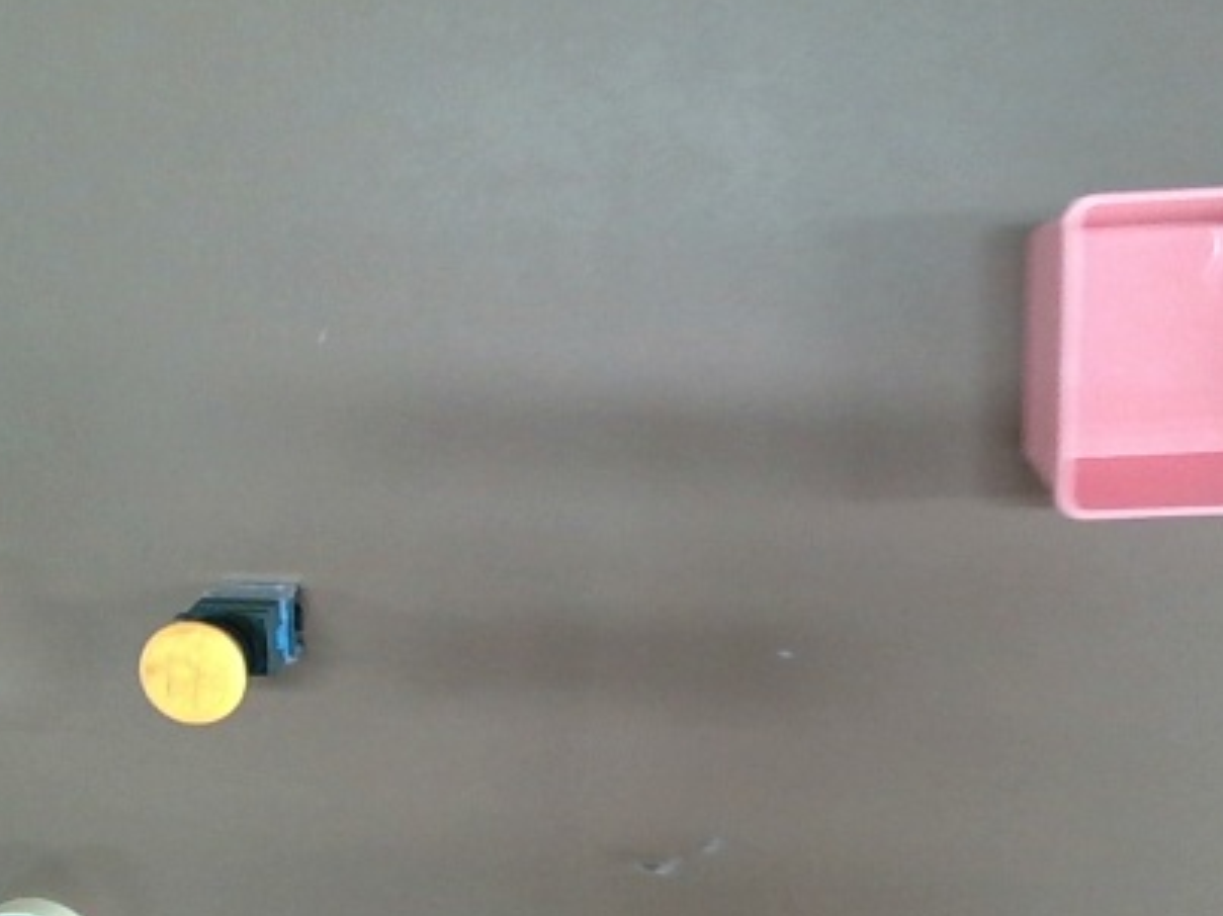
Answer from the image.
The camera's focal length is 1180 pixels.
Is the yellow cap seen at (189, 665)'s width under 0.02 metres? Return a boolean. False
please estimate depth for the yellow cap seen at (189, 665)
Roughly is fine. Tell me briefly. The yellow cap seen at (189, 665) lies at roughly 43 centimetres from the camera.
